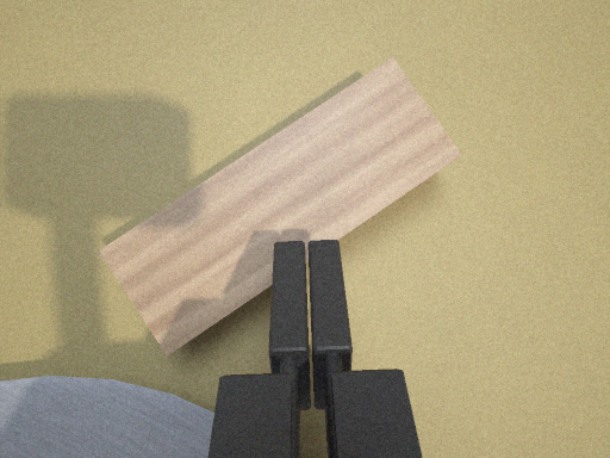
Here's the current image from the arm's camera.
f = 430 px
The distance from the camera to the block at pixel <277, 203> comes out to 14.0 cm.
The spot at pixel <41, 84> has a depth from the camera of 16.7 cm.
The depth of the spot at pixel <466, 93> is 17.0 cm.
The spot at pixel <57, 432> is at a depth of 14.6 cm.
The actual distance between the block at pixel <277, 203> and the spot at pixel <572, 260> is close to 11.7 cm.
Along the camera's viewing axis, the spot at pixel <572, 260> is 16.6 cm out.
A straight line from the spot at pixel <57, 432> to the spot at pixel <577, 425> would be 18.6 cm long.
The spot at pixel <466, 93> and the spot at pixel <540, 348> sit about 10.2 cm from each other.
